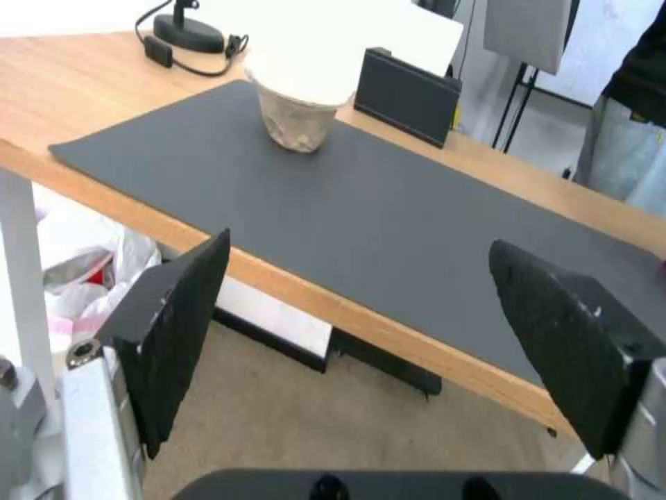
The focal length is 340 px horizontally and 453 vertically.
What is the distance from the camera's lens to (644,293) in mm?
447

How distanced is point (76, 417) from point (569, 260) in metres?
0.544

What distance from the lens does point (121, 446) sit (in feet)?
0.199

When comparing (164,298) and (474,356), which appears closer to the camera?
(164,298)

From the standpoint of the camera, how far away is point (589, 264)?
0.464 meters

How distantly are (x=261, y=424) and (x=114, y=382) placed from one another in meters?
1.078

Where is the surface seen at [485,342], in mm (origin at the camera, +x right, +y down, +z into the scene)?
(135, 60, 294)

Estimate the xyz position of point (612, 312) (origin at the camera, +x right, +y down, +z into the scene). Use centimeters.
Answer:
(7.1, 1.2, 8.5)

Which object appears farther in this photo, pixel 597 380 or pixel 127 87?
pixel 127 87

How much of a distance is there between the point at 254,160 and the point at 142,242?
26.98 inches

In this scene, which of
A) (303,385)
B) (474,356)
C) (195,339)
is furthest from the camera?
(303,385)

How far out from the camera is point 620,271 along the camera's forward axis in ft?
1.567

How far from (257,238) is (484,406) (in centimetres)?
133.8

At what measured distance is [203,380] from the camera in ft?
3.676

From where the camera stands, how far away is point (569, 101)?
2572mm

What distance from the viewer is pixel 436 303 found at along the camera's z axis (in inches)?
12.40

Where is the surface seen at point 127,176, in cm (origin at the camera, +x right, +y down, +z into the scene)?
(-19.8, -5.5, 32.4)

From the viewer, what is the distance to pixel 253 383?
1.158m

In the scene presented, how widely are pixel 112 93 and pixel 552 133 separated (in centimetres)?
318.1

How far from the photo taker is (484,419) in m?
1.308

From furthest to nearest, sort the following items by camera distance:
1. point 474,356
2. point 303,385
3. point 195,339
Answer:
point 303,385, point 474,356, point 195,339

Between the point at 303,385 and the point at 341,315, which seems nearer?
the point at 341,315

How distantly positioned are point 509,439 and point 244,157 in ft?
4.338
